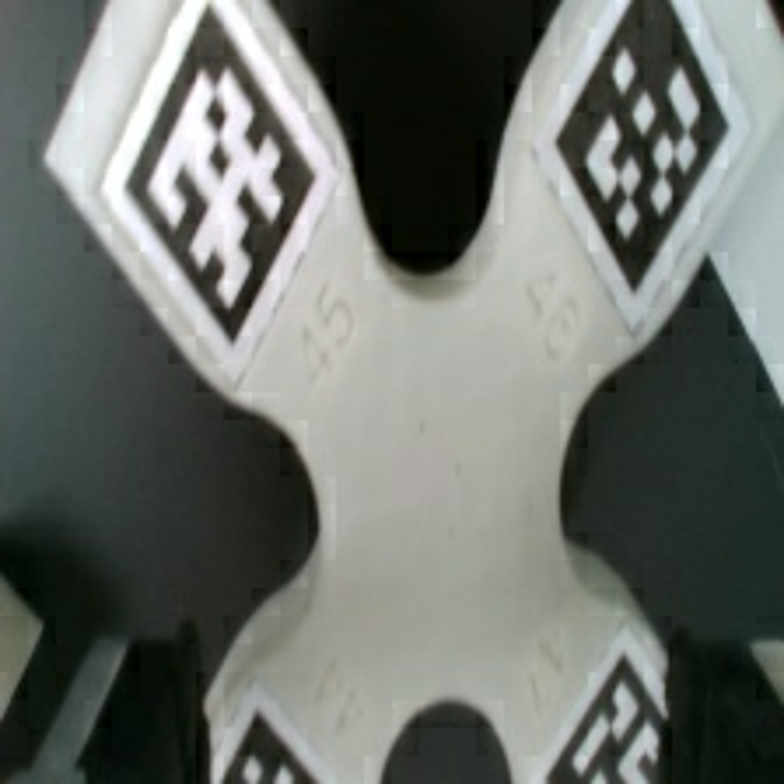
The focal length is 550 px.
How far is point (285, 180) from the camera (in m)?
0.083
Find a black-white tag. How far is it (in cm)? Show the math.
Position in the image: (642, 131)
Edge pixels: (558, 111), (714, 190)
Apparent span = √((714 - 558)² + (190 - 111)²) = 175 px
True span ≈ 2.7 cm
Depth = focal length · true span / apparent span = 550 · 2.7 / 175 = 8.5 cm
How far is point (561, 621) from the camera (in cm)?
9.7
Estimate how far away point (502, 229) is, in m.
0.086
